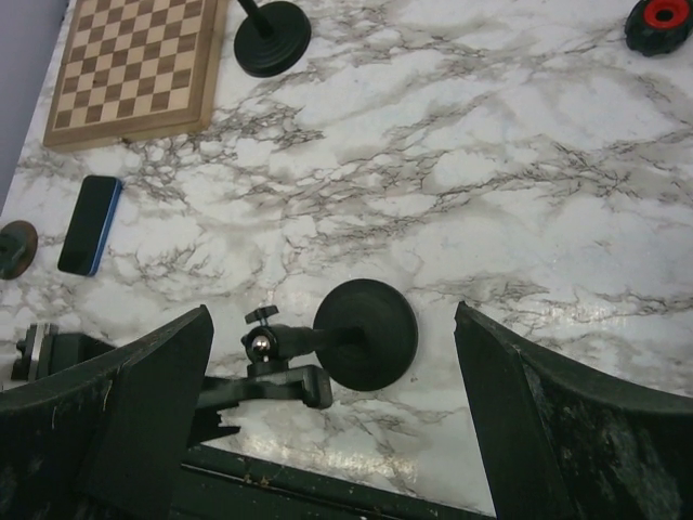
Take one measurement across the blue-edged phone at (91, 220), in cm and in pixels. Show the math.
Actual size ≈ 14.5 cm
Endpoints: (75, 273), (105, 176)
Size in the image = √((105 - 75)² + (273 - 176)²) = 102 px
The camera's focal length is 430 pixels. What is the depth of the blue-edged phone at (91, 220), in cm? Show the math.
Depth = focal length · actual size / size in the image = 430 · 14.5 / 102 = 61.1 cm
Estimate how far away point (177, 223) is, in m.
0.560
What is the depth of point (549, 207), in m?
0.420
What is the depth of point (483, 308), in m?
0.417
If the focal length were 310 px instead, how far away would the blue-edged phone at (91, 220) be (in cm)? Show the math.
Depth = focal length · actual size / size in the image = 310 · 14.5 / 102 = 44.1 cm
